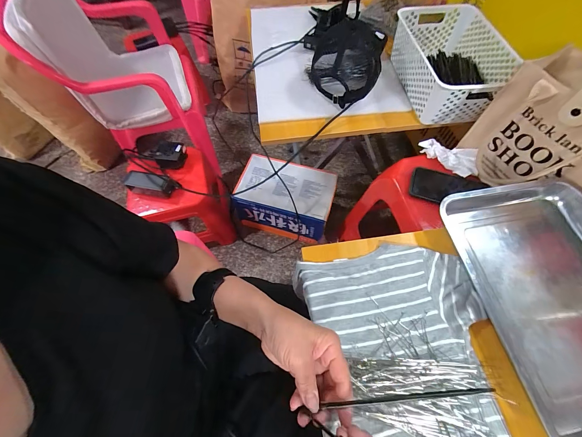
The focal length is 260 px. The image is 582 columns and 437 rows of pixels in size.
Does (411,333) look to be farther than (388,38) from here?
No

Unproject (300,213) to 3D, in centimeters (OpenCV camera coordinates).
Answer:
(3.0, -1.7, 84.4)

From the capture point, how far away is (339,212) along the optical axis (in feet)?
3.358

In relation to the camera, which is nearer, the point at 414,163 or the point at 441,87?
the point at 441,87

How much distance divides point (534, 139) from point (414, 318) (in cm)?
39.1

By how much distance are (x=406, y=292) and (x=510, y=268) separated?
178mm

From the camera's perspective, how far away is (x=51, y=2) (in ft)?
2.484

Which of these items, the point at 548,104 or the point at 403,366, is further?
the point at 548,104

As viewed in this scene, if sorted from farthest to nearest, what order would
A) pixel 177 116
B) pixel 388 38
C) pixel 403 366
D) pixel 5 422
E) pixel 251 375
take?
1. pixel 177 116
2. pixel 388 38
3. pixel 251 375
4. pixel 403 366
5. pixel 5 422

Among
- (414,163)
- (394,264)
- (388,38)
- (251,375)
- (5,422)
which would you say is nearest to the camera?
(5,422)

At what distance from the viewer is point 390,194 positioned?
0.648 m

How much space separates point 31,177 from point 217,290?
0.215m

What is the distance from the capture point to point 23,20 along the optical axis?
578 millimetres

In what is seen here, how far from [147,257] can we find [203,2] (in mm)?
1419

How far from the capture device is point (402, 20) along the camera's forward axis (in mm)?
639

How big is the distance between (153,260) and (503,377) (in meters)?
0.461

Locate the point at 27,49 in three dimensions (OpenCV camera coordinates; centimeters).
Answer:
(-60.6, -38.9, 59.8)

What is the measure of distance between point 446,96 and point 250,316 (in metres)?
0.562

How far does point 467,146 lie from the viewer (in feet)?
1.918

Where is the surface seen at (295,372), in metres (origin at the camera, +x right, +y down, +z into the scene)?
(0.005, 0.165, 0.278)

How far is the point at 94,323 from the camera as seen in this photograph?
0.691 ft

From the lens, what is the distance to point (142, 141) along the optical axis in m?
1.251

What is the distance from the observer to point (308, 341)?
0.286m
